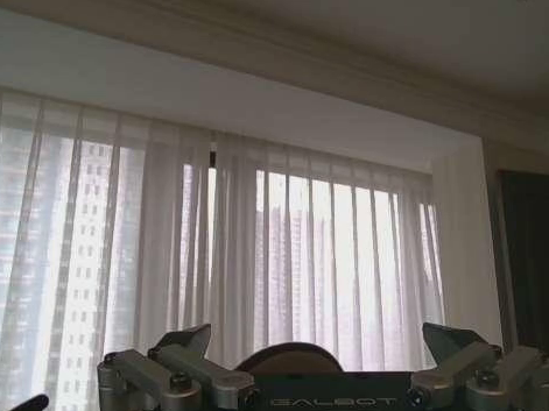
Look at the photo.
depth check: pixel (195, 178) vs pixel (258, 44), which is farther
pixel (195, 178)

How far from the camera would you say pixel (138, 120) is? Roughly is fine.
2.7 m

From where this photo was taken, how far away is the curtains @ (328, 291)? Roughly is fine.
3.0 m

